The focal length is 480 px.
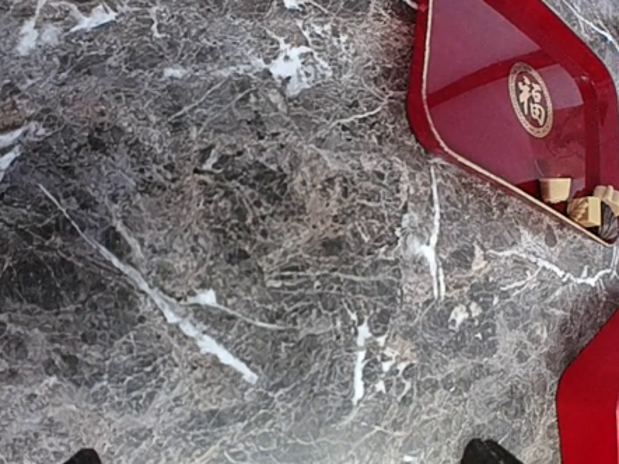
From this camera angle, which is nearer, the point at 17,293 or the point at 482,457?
the point at 482,457

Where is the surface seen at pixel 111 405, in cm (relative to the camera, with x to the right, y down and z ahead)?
(-7.4, 6.7, 16.4)

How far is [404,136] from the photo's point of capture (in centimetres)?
24.6

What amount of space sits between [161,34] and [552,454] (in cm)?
37.3

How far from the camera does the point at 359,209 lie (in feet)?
0.75

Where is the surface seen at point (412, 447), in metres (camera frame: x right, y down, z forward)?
(0.056, 0.115, 0.236)

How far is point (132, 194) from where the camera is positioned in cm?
17.5

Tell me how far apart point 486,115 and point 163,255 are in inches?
8.37

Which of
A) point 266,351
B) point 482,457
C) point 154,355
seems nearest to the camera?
point 482,457

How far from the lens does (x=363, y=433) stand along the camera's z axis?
0.22 metres

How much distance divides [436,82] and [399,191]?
7.4cm

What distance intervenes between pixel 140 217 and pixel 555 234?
27.9 centimetres

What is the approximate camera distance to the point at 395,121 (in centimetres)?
24.4

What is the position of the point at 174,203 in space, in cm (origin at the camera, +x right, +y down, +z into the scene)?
(-5.3, -1.1, 18.3)

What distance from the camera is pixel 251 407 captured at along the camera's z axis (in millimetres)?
193

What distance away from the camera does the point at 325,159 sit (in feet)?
0.72

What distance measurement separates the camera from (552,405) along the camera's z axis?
1.005 ft

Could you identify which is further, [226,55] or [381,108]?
[381,108]

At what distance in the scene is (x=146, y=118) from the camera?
179 mm

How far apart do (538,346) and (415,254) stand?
0.13 meters

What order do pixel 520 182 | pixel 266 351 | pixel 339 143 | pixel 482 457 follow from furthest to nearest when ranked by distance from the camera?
1. pixel 520 182
2. pixel 339 143
3. pixel 266 351
4. pixel 482 457

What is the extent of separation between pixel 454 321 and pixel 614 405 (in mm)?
143

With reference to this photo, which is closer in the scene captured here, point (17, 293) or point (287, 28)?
point (17, 293)
